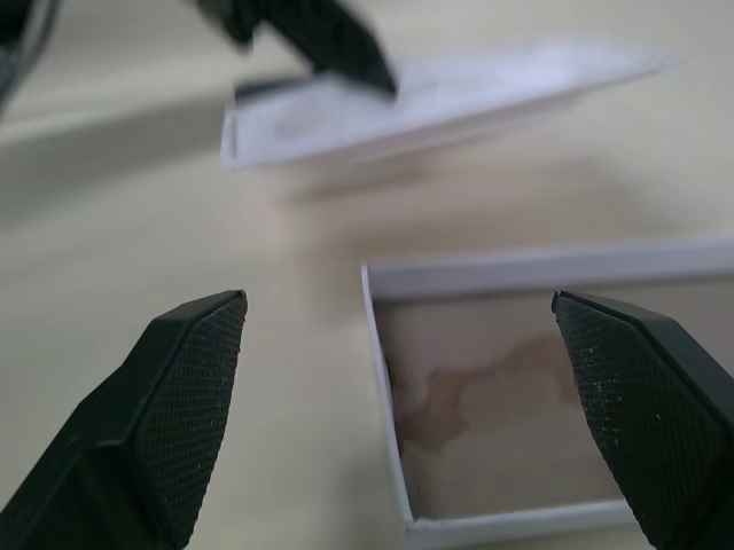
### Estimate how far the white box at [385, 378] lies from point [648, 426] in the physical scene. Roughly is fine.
9 cm

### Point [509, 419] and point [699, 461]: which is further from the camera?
point [509, 419]

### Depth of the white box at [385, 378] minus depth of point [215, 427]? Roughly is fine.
7 cm

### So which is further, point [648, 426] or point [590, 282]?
point [590, 282]

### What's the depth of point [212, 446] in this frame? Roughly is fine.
8 cm

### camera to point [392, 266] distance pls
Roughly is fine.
18 cm

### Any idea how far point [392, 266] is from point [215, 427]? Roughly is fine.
11 cm

